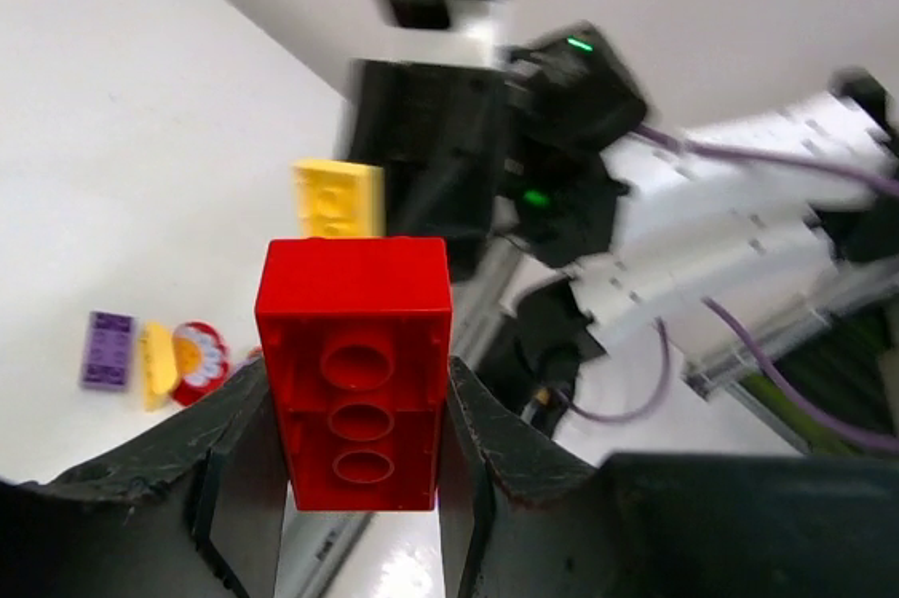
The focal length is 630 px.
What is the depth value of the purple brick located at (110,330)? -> 48 cm
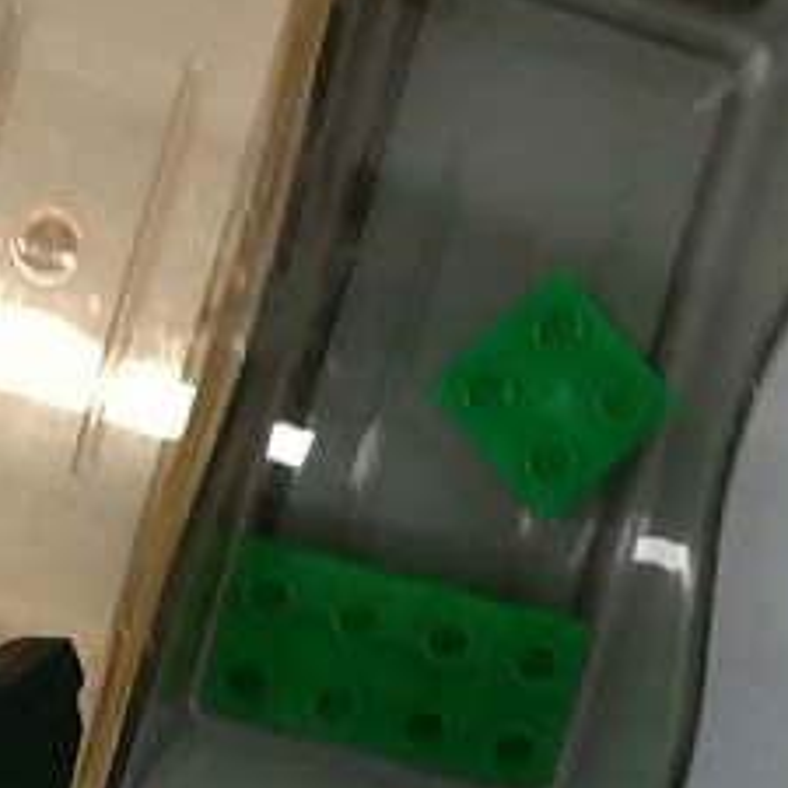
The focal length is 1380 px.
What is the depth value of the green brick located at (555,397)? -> 24 cm
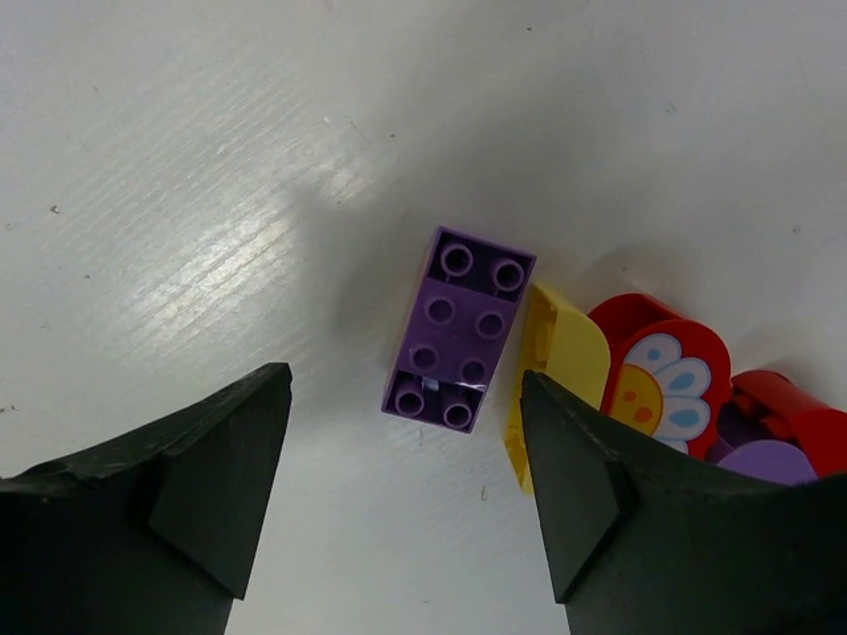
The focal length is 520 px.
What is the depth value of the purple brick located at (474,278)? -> 16 cm
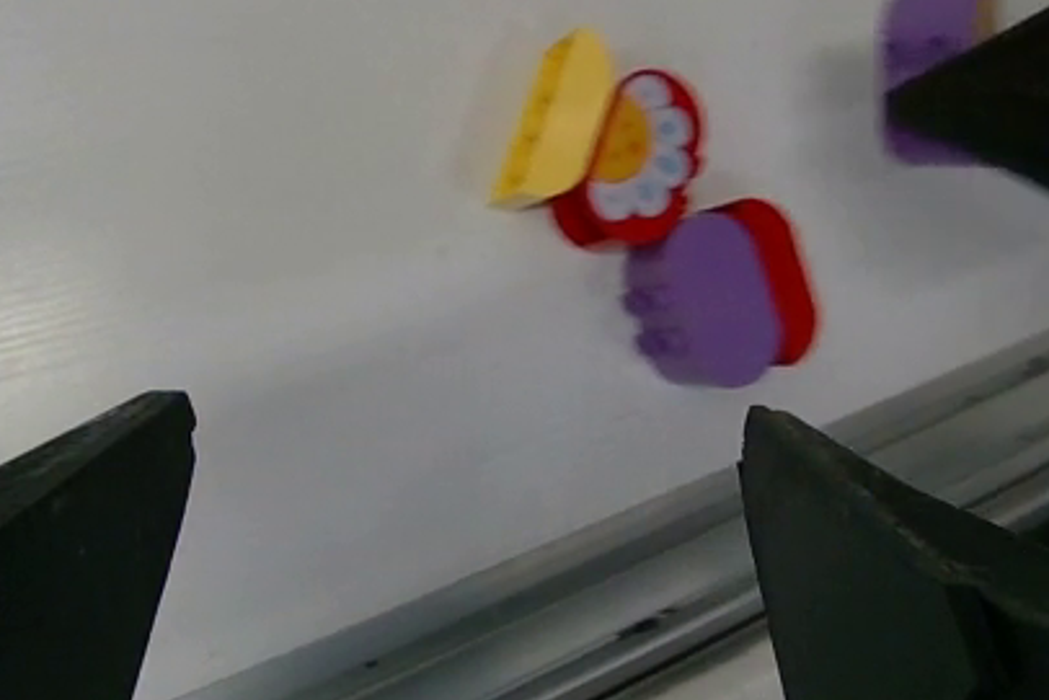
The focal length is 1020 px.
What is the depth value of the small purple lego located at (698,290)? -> 36 cm
